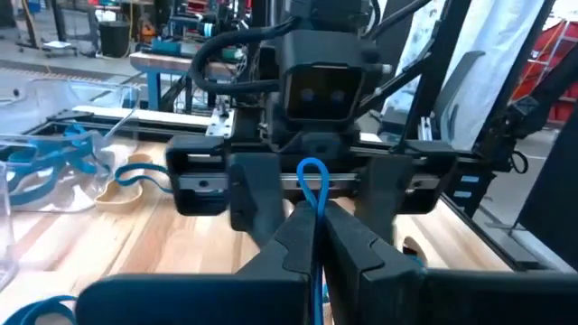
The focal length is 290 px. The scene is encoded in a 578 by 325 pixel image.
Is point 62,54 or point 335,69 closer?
point 335,69

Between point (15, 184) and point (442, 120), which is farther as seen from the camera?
point (442, 120)

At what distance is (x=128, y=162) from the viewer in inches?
18.75

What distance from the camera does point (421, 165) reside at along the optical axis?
19.3 centimetres

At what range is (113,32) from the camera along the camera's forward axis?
15.438 feet

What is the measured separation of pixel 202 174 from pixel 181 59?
1517mm

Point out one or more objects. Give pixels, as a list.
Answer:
- band (311, 177)

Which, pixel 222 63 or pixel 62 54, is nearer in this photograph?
pixel 222 63

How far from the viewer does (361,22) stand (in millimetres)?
210

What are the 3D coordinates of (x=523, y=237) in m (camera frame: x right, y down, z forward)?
(1.610, 0.505, 2.002)

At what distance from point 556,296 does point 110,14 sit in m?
6.146

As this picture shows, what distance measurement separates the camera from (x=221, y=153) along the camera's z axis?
176mm

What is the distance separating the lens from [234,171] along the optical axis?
162 millimetres

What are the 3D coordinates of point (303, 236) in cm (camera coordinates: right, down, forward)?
(0.3, 1.9, 7.5)

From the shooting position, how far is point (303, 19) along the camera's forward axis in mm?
205

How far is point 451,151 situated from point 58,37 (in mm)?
6167

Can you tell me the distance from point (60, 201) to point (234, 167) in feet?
1.127

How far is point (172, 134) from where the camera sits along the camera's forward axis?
582mm
